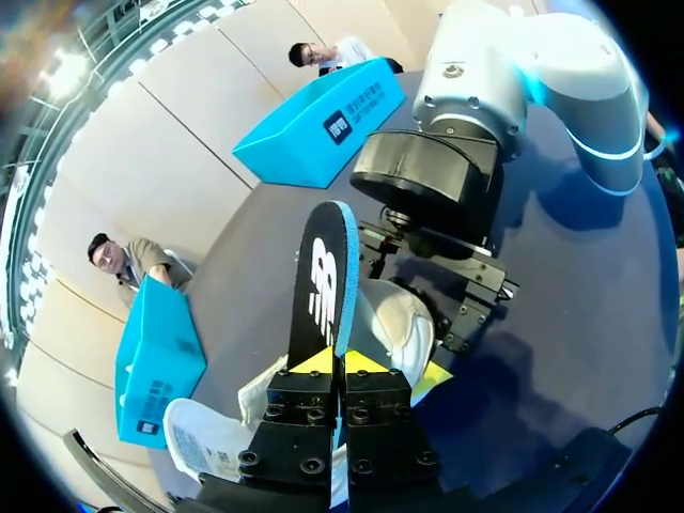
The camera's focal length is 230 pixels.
The point at x=196, y=124 appears at a camera distance of 114.2 centimetres.
Looking through the camera, the point at x=255, y=296 is about 36.1 centimetres away.
Out of the point at x=230, y=227 and the point at x=270, y=321, the one further from the camera is the point at x=230, y=227.
